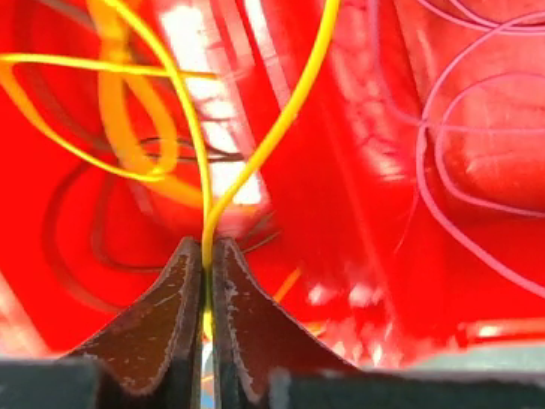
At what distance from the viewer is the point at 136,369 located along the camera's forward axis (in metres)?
0.07

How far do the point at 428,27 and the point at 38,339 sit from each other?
0.16 m

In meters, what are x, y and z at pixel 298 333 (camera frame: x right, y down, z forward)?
(0.004, 0.019, 0.089)

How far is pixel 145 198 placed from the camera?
240 mm

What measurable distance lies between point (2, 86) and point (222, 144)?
0.256 feet

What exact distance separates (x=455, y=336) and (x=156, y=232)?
0.417 feet

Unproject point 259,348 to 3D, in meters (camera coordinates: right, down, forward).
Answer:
(-0.002, 0.020, 0.082)

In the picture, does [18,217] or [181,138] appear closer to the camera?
[18,217]

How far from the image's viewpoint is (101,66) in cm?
19.7

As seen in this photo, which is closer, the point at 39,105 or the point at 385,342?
the point at 385,342

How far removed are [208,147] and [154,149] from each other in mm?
23

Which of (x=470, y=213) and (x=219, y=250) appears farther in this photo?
(x=470, y=213)

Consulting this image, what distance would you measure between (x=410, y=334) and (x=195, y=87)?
11.0 centimetres

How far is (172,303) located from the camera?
9.8 cm

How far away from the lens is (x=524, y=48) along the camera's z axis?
0.17 meters

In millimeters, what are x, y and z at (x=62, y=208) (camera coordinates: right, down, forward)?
(-76, 2, 207)

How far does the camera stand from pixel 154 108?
0.21 m

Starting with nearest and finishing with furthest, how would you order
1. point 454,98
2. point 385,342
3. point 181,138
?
1. point 385,342
2. point 454,98
3. point 181,138

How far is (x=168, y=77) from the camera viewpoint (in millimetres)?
202

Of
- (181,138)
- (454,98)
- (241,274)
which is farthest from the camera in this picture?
(181,138)

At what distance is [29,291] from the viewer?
0.19 m

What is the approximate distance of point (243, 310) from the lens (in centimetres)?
9.6

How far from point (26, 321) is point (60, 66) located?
0.292 feet
